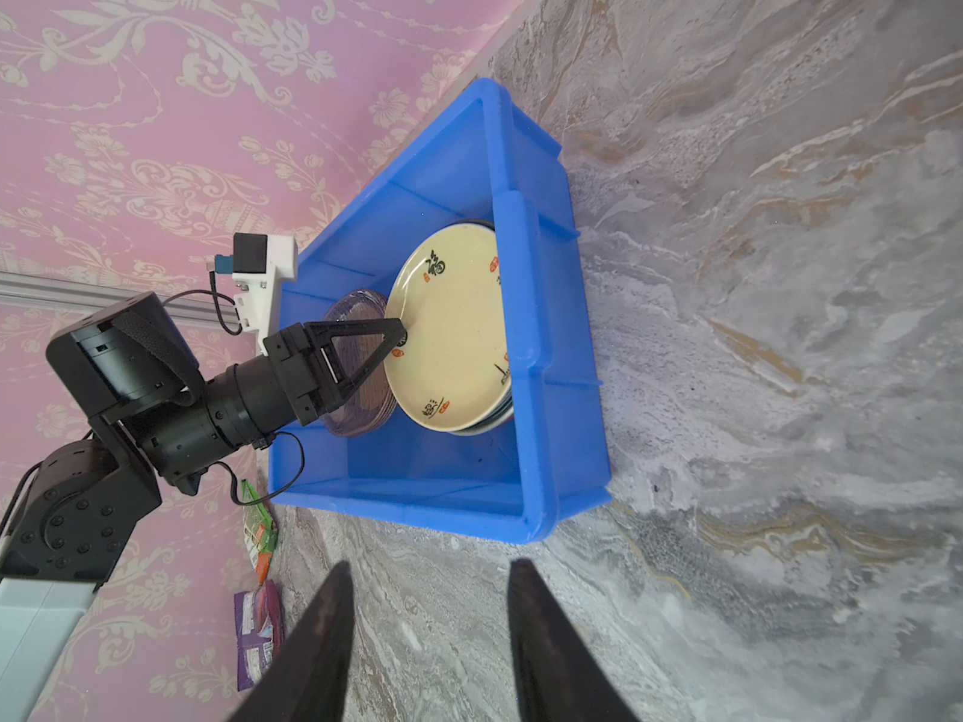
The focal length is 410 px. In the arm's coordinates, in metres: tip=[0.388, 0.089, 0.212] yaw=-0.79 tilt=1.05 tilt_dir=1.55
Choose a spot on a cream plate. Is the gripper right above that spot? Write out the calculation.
Cream plate: pixel (447, 374)
Spot straight below the gripper: (709, 501)
Error right in the image ≈ -0.163 m
Error up in the image ≈ 0.081 m
Image right, in the arm's axes = (cos(yaw), sin(yaw)) = (cos(-0.79), sin(-0.79)) = (0.704, -0.710)
Image up, in the arm's axes = (-sin(yaw), cos(yaw)) = (0.710, 0.704)
Move = error right * image right + error up * image up = -0.163 * (0.704, -0.710) + 0.081 * (0.710, 0.704) = (-0.057, 0.173) m
New position = tip + move = (0.388, 0.089) + (-0.057, 0.173) = (0.331, 0.262) m
Length of the move = sqrt((-0.057)^2 + 0.173^2) = 0.182 m
Lined up (within 0.02 m)? 0.182 >= 0.02, so no
